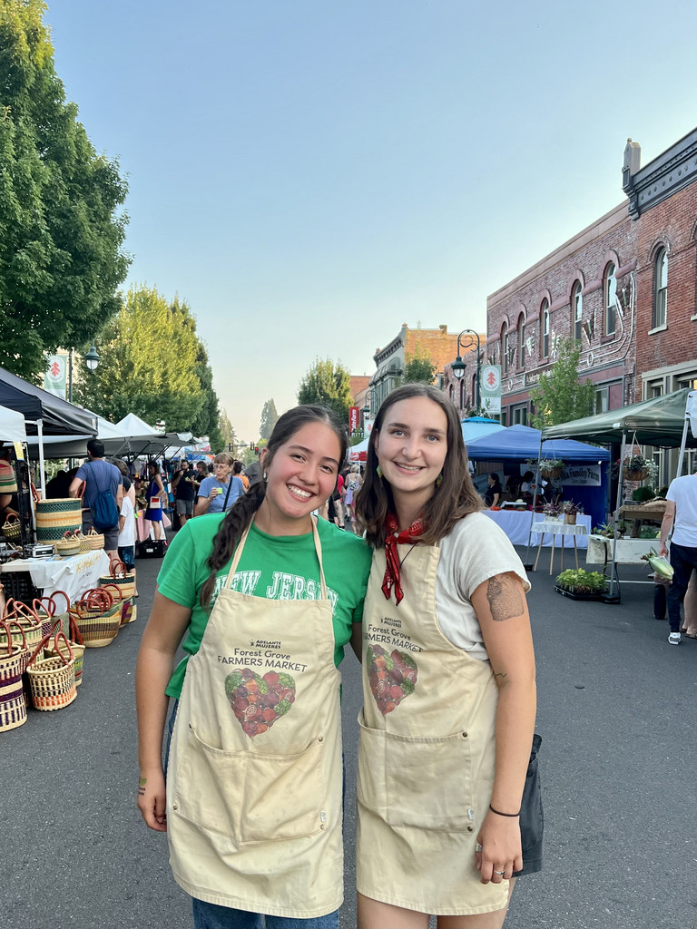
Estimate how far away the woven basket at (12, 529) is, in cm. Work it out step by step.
Edges: (10, 514), (10, 541)
Real span ~ 30.6 cm
Span in pixels = 541 - 514 = 27 px
Focal length ~ 650 px
Distance from the camera = focal length * real span / span in pixels = 650 * 30.6 / 27 = 736.7 cm
